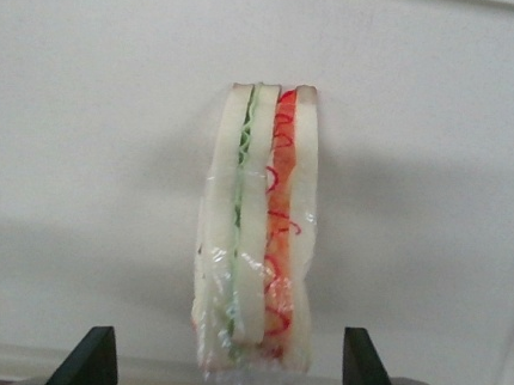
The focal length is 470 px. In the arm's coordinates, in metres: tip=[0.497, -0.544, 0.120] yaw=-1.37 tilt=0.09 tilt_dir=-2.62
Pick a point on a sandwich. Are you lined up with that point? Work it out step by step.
Sandwich: at (255, 234)
Where the gripper would land: (234, 310)
Error right in the image ≈ 0.010 m
Error up in the image ≈ 0.027 m
Image right, in the arm's axes = (cos(yaw), sin(yaw)) = (cos(-1.37), sin(-1.37)) = (0.199, -0.980)
Image up, in the arm's axes = (-sin(yaw), cos(yaw)) = (0.980, 0.199)
Move = error right · image right + error up · image up = 0.010 · (0.199, -0.980) + 0.027 · (0.980, 0.199) = (0.028, -0.004) m
Goal = tip + move = (0.497, -0.544) + (0.028, -0.004) = (0.525, -0.548) m
Distance to move = √(0.028² + (-0.004)²) = 0.028 m
Lined up (within 0.02 m)? 0.028 ≥ 0.02, so no
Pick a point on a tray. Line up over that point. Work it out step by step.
Tray: at (62, 138)
Where the gripper would land: (234, 310)
Error right in the image ≈ -0.094 m
Error up in the image ≈ 0.058 m
Image right, in the arm's axes = (cos(yaw), sin(yaw)) = (cos(-1.37), sin(-1.37)) = (0.199, -0.980)
Image up, in the arm's axes = (-sin(yaw), cos(yaw)) = (0.980, 0.199)
Move = error right · image right + error up · image up = -0.094 · (0.199, -0.980) + 0.058 · (0.980, 0.199) = (0.038, 0.104) m
Goal = tip + move = (0.497, -0.544) + (0.038, 0.104) = (0.535, -0.440) m
Distance to move = √(0.038² + 0.104²) = 0.111 m
Already lined up (within 0.02 m)? 0.111 ≥ 0.02, so no
